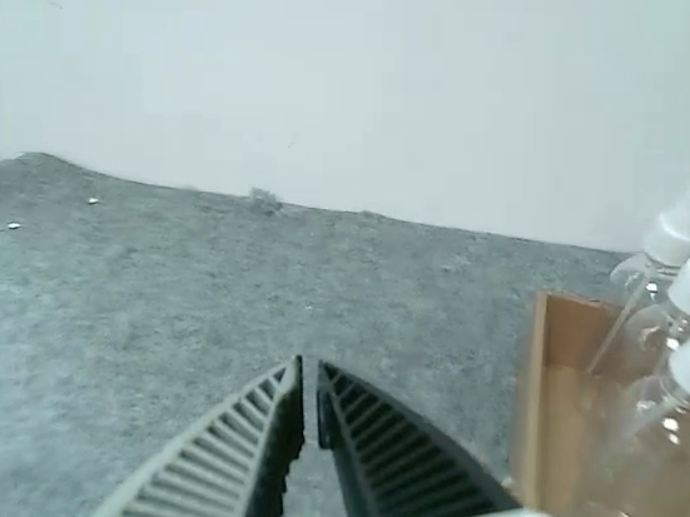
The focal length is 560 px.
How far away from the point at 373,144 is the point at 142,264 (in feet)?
0.745

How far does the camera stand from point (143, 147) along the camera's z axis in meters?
0.582

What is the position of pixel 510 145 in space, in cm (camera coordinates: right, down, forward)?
(13.8, -9.4, 47.2)

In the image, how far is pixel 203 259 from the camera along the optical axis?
0.400 m

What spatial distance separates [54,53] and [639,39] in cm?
50.7

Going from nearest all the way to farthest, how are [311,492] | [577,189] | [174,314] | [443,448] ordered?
[443,448], [311,492], [174,314], [577,189]

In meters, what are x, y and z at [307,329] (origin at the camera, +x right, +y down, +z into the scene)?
(-0.023, 0.044, 0.345)

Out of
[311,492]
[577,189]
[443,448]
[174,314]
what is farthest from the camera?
[577,189]

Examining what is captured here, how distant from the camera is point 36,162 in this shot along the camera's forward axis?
0.504 meters

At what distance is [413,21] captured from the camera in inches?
17.22

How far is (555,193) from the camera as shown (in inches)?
18.91

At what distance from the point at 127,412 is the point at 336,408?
0.735 feet

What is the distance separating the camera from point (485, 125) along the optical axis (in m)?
0.469

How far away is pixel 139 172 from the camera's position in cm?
59.6

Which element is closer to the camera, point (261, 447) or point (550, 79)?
point (261, 447)

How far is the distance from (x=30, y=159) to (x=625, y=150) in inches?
19.72

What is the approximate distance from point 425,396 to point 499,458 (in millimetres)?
50

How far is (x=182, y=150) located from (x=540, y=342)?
410mm

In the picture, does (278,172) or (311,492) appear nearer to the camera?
(311,492)

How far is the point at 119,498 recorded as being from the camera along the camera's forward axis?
0.088m

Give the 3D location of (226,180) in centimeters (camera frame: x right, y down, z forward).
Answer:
(-11.9, -7.7, 57.1)

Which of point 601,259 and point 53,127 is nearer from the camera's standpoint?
point 601,259

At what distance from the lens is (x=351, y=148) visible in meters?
0.516
